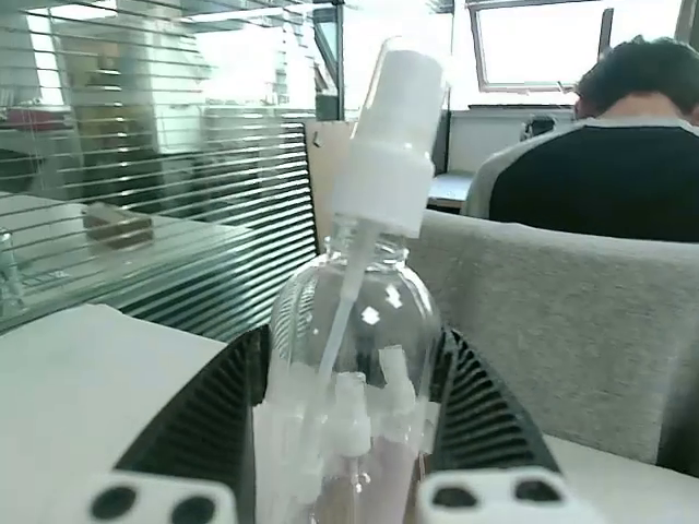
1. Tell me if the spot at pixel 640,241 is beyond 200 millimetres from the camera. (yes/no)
Yes.
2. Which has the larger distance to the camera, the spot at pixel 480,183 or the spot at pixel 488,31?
spot at pixel 488,31
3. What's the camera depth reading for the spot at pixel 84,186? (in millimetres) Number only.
806
